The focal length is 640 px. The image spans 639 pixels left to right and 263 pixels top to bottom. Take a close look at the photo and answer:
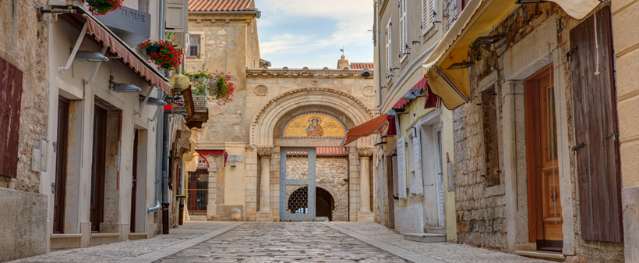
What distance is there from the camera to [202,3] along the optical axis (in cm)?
2761

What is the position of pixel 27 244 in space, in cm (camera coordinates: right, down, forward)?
(-307, 119, 673)

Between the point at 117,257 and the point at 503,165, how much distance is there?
4808mm

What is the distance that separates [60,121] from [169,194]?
25.1ft

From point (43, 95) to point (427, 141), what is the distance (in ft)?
24.3

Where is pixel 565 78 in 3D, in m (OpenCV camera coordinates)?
(2.41, -0.52, 6.28)

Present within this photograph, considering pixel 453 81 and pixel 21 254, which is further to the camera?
pixel 453 81

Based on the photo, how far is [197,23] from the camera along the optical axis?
26.8 metres

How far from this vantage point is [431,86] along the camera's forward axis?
9289mm

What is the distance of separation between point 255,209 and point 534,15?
20.0 m

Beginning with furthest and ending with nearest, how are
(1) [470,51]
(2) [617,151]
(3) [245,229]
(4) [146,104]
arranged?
(3) [245,229], (4) [146,104], (1) [470,51], (2) [617,151]

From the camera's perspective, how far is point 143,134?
12.7m

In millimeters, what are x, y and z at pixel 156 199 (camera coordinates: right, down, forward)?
(-3488, 1448, 13680)

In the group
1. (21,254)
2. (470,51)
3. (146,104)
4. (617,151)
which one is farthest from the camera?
(146,104)

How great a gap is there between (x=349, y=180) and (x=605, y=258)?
21137 mm

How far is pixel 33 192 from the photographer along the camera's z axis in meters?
7.24

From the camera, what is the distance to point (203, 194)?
26.5 meters

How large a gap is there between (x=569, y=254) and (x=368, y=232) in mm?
8534

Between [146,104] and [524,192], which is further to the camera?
[146,104]

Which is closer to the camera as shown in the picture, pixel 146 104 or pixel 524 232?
pixel 524 232

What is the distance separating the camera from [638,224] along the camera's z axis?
4641 millimetres

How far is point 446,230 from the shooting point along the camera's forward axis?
10.9 metres

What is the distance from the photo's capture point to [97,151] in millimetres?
10688
